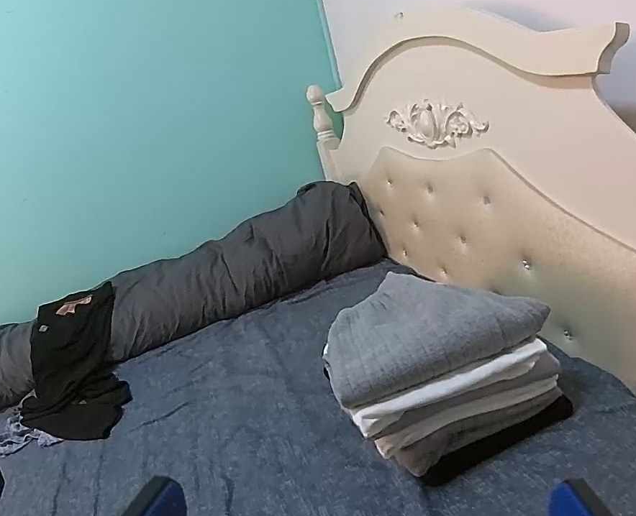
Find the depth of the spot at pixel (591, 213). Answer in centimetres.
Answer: 53.4 cm
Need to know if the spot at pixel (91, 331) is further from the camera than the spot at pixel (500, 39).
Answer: Yep
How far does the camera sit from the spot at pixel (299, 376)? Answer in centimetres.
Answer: 86.5 cm
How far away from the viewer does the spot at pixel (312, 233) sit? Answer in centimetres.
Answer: 120.8 cm
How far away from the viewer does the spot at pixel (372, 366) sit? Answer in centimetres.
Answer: 45.7 cm
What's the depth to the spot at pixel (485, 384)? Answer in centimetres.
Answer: 45.7 cm
